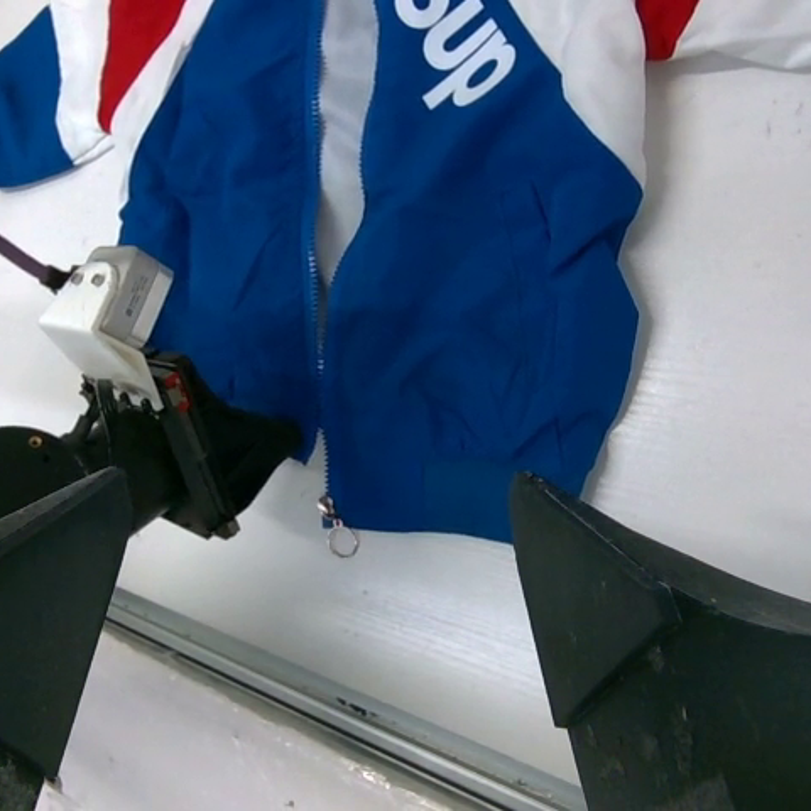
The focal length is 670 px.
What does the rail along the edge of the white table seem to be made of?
The rail seems to be made of metal.
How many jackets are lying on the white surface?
One
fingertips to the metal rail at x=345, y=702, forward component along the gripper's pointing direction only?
To be level with the metal rail at x=345, y=702, the gripper must still advance 4 centimeters.
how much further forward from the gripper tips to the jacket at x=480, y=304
Only counting the approach direction, the jacket at x=480, y=304 is forward of the fingertip plane by 17 centimeters.
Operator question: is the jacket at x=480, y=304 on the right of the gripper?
Yep.
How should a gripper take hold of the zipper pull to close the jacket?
Gently, by its ring
